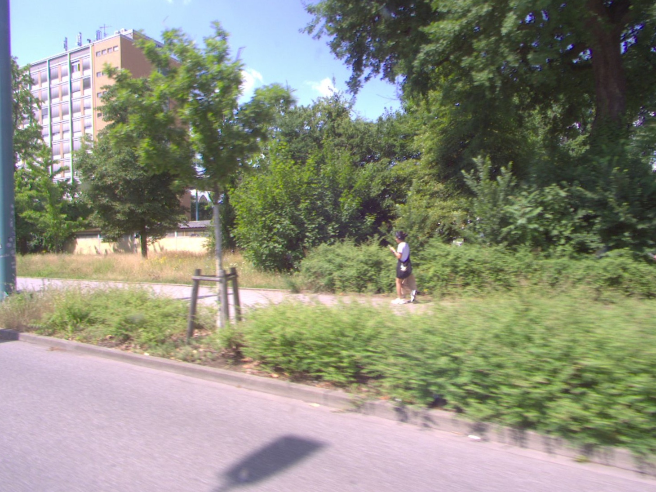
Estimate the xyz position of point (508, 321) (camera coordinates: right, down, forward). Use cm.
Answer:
(176, 71, 418)

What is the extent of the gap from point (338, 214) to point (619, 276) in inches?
570

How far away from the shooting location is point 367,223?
1908 cm

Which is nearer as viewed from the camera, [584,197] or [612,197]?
[612,197]

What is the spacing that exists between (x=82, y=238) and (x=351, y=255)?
43.0m

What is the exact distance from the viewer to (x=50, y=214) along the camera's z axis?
31.3 m

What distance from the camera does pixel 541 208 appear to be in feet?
30.8

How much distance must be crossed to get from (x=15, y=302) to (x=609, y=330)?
33.0 feet

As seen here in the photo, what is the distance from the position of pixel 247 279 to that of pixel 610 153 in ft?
36.1

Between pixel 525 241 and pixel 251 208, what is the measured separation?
35.1 ft

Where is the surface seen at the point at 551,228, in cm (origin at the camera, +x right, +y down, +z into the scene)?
(501, -38, 955)

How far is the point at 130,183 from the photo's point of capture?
2652cm

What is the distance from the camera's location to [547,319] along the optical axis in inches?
151

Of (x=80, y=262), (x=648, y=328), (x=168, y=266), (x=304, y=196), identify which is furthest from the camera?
(x=80, y=262)

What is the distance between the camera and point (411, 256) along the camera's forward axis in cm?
990

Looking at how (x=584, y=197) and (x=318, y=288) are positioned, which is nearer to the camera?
(x=584, y=197)

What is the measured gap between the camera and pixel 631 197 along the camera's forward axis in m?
8.92

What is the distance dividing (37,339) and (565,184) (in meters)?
10.8

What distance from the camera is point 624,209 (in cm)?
898

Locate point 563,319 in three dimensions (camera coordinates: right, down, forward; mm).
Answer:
(2000, 600, 3607)

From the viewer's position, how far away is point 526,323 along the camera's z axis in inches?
156

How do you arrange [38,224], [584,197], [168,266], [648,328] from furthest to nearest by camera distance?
1. [38,224]
2. [168,266]
3. [584,197]
4. [648,328]

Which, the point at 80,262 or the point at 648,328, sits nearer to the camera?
the point at 648,328
